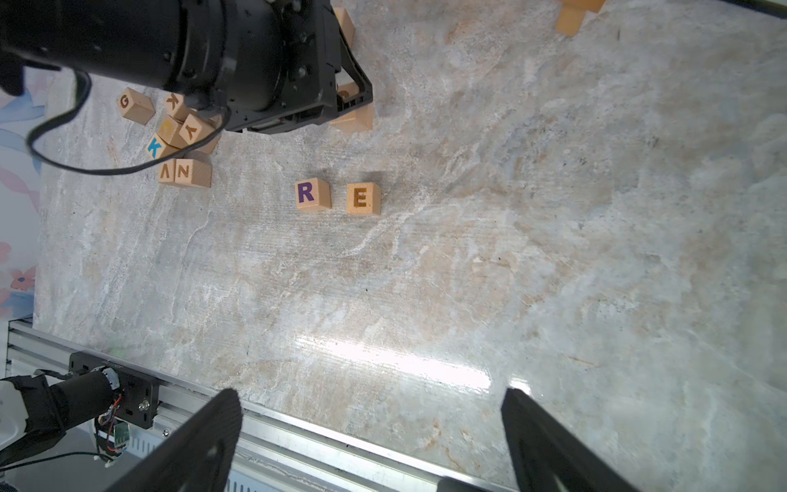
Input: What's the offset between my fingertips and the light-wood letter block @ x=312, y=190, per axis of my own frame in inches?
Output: 2.8 in to the left, 0.1 in up and 9.2 in forward, relative to the hand.
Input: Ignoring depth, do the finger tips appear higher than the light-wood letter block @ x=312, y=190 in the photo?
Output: No.
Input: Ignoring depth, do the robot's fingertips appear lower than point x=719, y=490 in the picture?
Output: No.
